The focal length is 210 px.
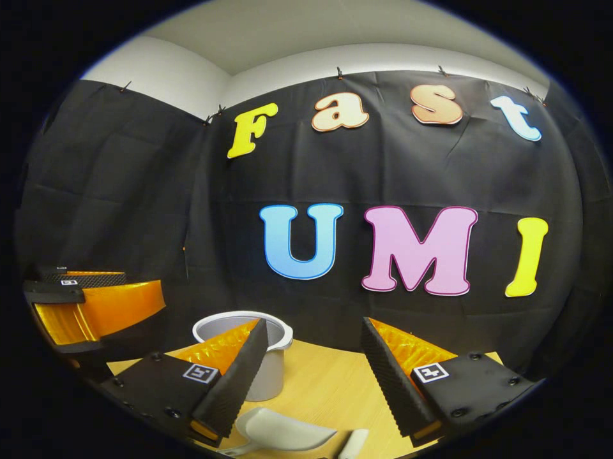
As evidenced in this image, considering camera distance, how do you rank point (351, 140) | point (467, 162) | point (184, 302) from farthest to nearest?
1. point (184, 302)
2. point (351, 140)
3. point (467, 162)

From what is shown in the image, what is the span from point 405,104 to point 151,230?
122.0cm

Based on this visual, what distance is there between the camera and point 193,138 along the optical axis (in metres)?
0.966

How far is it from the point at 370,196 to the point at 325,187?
0.504 ft

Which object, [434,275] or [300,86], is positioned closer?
[434,275]

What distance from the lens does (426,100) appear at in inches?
18.55

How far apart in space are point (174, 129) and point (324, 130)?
86.3 centimetres

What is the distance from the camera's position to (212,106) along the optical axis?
1.043m

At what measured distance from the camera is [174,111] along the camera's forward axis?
0.806 meters

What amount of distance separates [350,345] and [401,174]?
2.291 feet

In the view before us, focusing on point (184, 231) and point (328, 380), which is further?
point (184, 231)

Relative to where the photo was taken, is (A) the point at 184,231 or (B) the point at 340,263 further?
(A) the point at 184,231

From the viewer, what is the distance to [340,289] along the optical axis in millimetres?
655

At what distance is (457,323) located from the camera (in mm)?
459

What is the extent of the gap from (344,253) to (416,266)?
233mm

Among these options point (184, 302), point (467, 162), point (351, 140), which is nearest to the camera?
point (467, 162)

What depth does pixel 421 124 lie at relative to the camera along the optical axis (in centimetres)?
49.8

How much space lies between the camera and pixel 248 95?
2.908 ft

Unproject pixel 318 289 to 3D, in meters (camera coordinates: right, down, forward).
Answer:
(0.042, 0.239, 0.692)

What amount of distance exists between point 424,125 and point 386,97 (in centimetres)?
18.9

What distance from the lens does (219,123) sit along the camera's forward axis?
95.3 cm

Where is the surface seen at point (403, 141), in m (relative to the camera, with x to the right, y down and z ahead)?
(0.303, -0.314, 0.533)

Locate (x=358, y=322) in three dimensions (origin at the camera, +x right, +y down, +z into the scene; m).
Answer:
(0.180, 0.365, 0.624)
